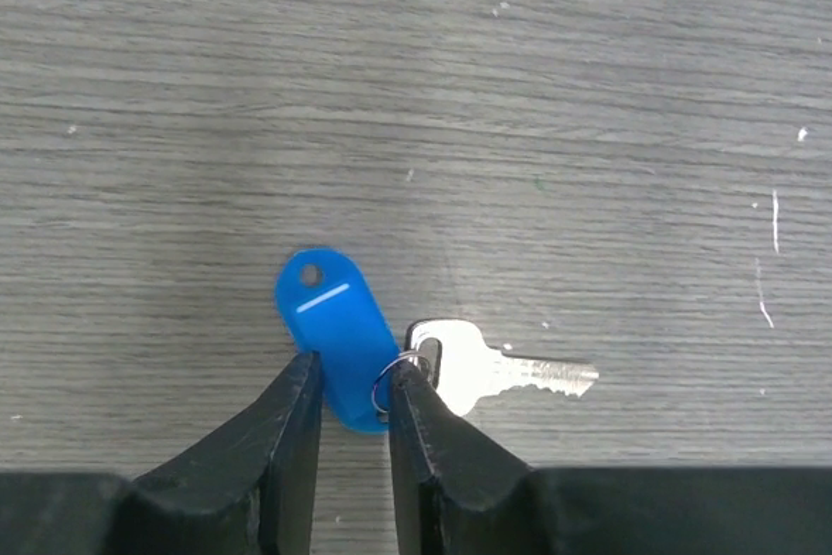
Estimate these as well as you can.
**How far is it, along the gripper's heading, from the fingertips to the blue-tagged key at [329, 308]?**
0.4in forward.

